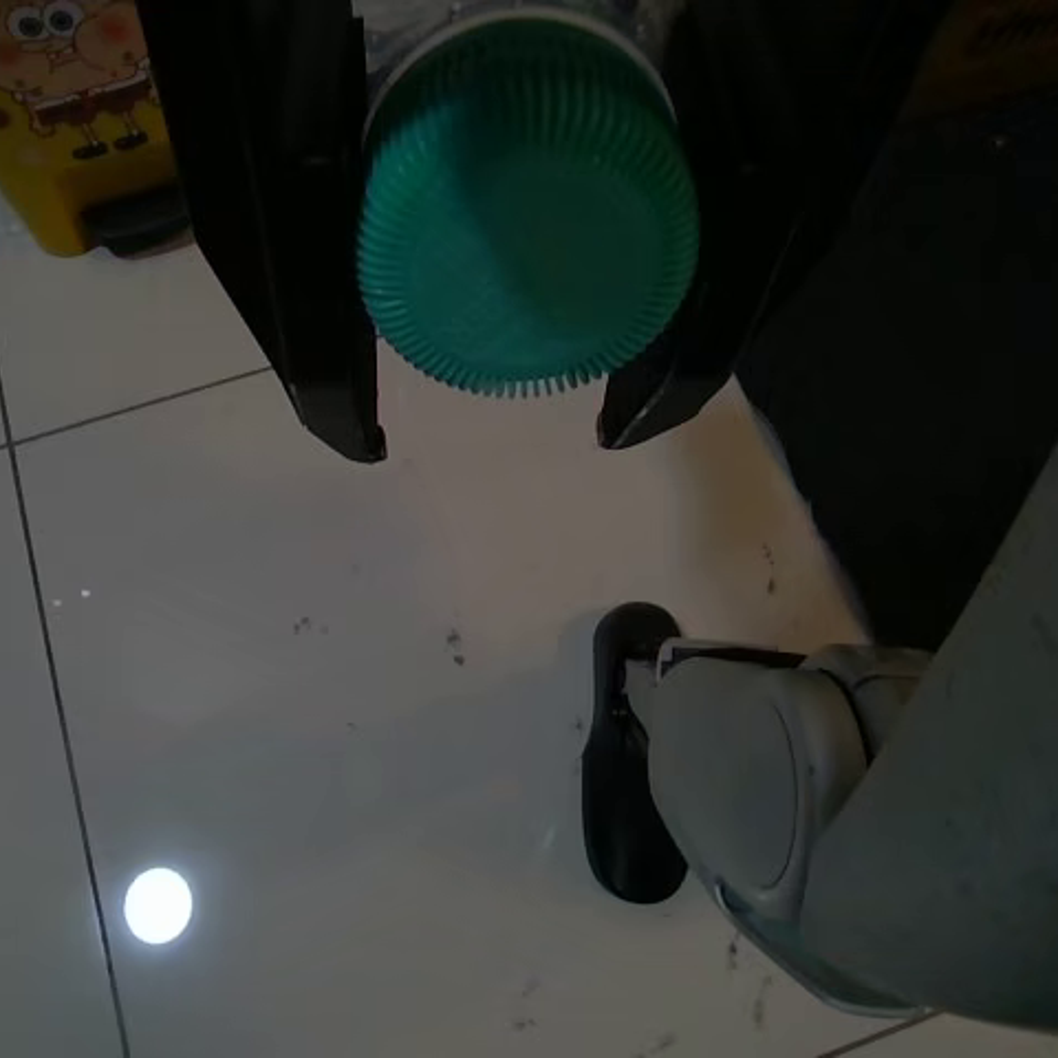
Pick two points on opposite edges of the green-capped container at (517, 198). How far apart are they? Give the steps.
True size ~ 2.6 cm
Opposite edges: (362, 198), (697, 198)
Size in the image = 697 - 362 = 335 px
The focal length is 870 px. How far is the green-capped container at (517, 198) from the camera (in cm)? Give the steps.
Distance from the camera = focal length * true size / size in the image = 870 * 2.6 / 335 = 6.8 cm
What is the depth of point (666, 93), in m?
0.069
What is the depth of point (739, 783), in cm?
28.7
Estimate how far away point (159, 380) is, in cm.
67.0
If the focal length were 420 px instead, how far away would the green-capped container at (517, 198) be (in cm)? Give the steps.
Distance from the camera = focal length * true size / size in the image = 420 * 2.6 / 335 = 3.3 cm
